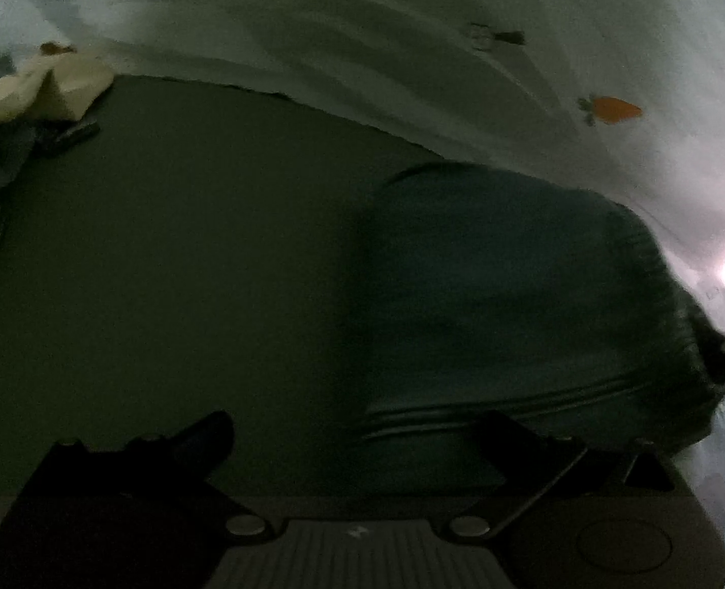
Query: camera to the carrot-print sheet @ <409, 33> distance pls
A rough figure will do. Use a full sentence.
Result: The carrot-print sheet @ <409, 33> is at a depth of 26 cm.
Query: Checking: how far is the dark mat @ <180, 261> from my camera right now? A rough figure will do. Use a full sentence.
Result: In this image, the depth of the dark mat @ <180, 261> is roughly 20 cm.
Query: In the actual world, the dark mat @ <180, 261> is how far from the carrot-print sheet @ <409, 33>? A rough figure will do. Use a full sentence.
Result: Between the dark mat @ <180, 261> and the carrot-print sheet @ <409, 33>, the distance is 25 cm.
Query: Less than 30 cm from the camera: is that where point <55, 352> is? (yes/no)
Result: yes
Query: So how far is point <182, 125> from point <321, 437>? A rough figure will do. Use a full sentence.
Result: Measured in 3D, the distance from point <182, 125> to point <321, 437> is 26 cm.
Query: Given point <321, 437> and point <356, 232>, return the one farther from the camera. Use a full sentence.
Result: From the camera's viewpoint, the farther of point <321, 437> and point <356, 232> is point <356, 232>.
